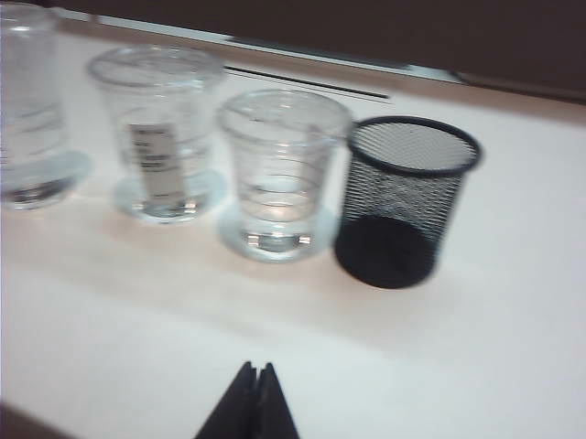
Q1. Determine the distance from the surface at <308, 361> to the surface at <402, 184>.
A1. Around 12.2 cm.

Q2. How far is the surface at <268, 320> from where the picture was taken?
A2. Around 27.1 cm.

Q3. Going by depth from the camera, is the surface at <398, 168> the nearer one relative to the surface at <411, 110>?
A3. Yes.

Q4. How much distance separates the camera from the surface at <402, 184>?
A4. Around 25.7 cm.

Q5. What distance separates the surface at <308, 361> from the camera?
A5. Around 24.8 cm.

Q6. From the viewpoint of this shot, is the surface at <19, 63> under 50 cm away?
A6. Yes.

